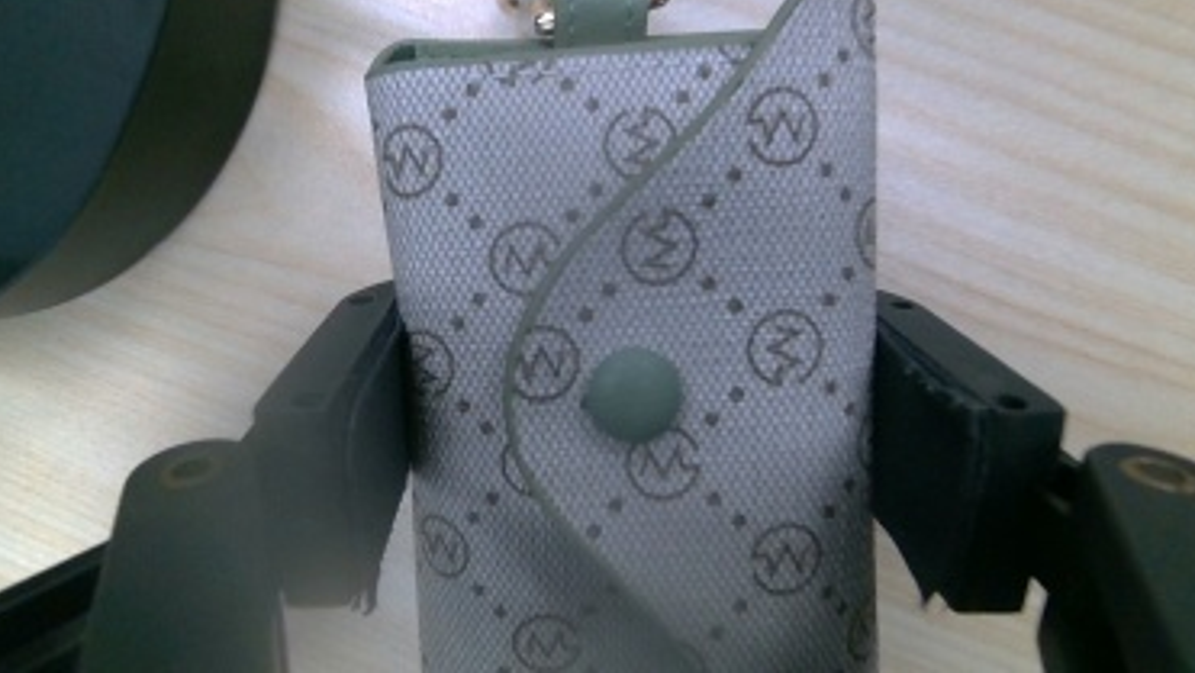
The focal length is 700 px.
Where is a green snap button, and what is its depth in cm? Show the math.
Location: (636, 391)
Edge pixels: (592, 375), (679, 418)
Apparent size = sqrt((679 - 592)^2 + (418 - 375)^2) = 97 px
True size ≈ 1.1 cm
Distance from the camera = focal length * true size / apparent size = 700 * 1.1 / 97 = 7.9 cm
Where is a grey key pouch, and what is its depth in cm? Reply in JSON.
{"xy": [636, 301], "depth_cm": 7.8}
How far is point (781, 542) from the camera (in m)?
0.081
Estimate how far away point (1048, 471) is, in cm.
6.7
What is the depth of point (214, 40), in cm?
11.8
